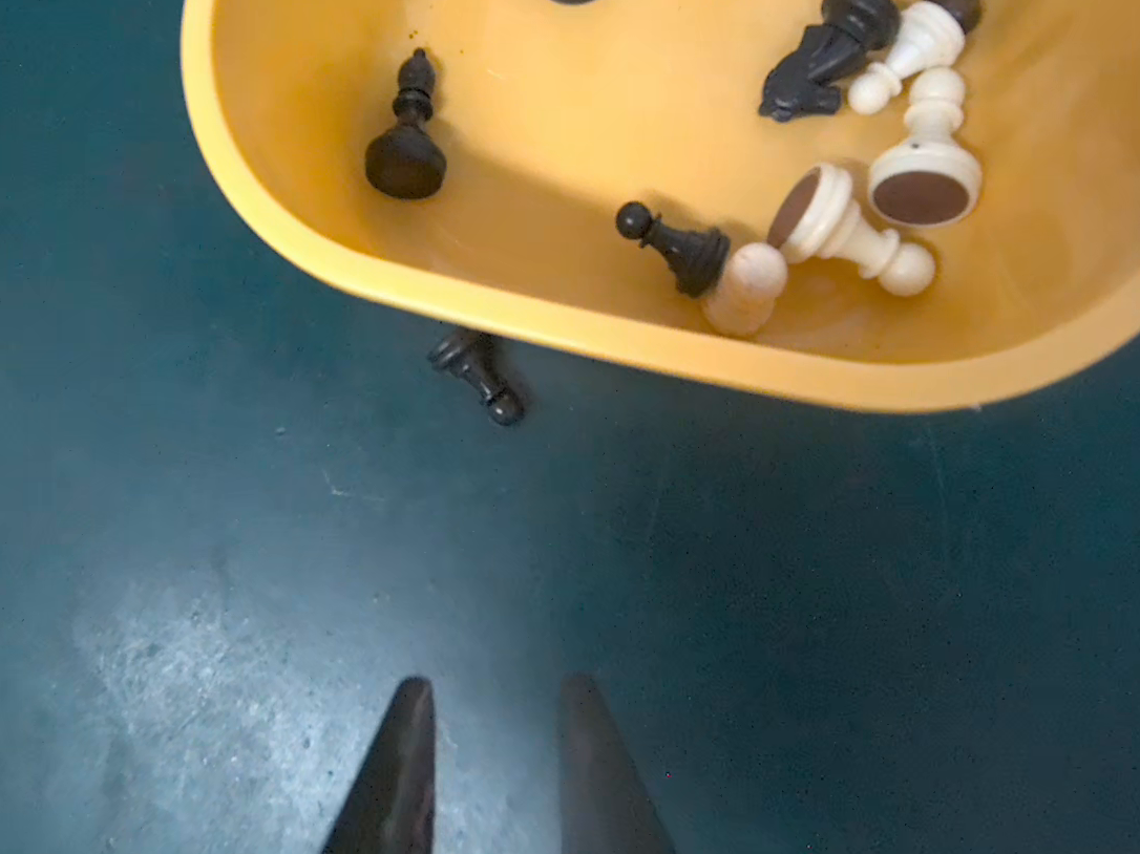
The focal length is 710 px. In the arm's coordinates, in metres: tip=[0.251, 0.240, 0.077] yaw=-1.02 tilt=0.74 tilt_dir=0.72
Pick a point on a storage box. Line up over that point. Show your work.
Storage box: pixel (869, 382)
Going straight down, the gripper lands at: (517, 646)
Offset right in the image ≈ 0.055 m
Offset up in the image ≈ 0.044 m
Image right, in the arm's axes = (cos(yaw), sin(yaw)) = (cos(-1.02), sin(-1.02)) = (0.523, -0.852)
Image up, in the arm's axes = (-sin(yaw), cos(yaw)) = (0.852, 0.523)
Move = offset right · image right + offset up · image up = 0.055 · (0.523, -0.852) + 0.044 · (0.852, 0.523) = (0.066, -0.024) m
New position = tip + move = (0.251, 0.240) + (0.066, -0.024) = (0.317, 0.216) m
Length of the move = √(0.066² + (-0.024)²) = 0.070 m
Lined up to begin with (within 0.02 m)? 0.070 ≥ 0.02, so no
